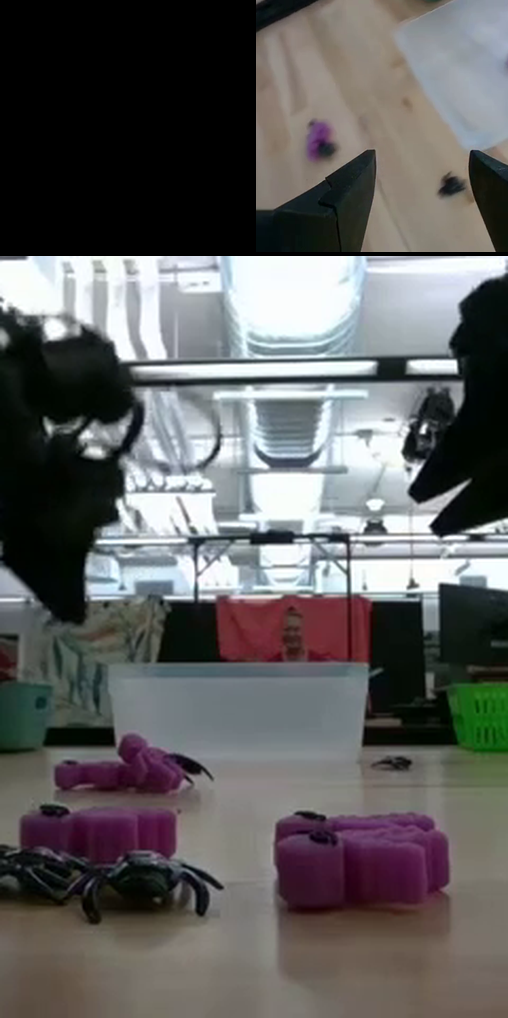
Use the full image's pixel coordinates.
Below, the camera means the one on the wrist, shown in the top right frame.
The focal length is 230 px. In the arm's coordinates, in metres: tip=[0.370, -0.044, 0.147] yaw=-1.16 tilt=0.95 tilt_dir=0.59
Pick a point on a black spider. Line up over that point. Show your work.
Black spider: pixel (450, 183)
Going straight down, the gripper lands at: (450, 220)
Offset right in the picture ≈ 0.005 m
Offset up in the picture ≈ 0.038 m
Picture right, in the arm's axes = (cos(yaw), sin(yaw)) = (cos(-1.16), sin(-1.16)) = (0.399, -0.917)
Picture up, in the arm's axes = (-sin(yaw), cos(yaw)) = (0.917, 0.399)
Move = offset right · picture right + offset up · picture up = 0.005 · (0.399, -0.917) + 0.038 · (0.917, 0.399) = (0.037, 0.011) m
New position = tip + move = (0.370, -0.044) + (0.037, 0.011) = (0.407, -0.033) m
Distance to move = √(0.037² + 0.011²) = 0.039 m
Lined up before the move (within 0.02 m)? 0.039 ≥ 0.02, so no
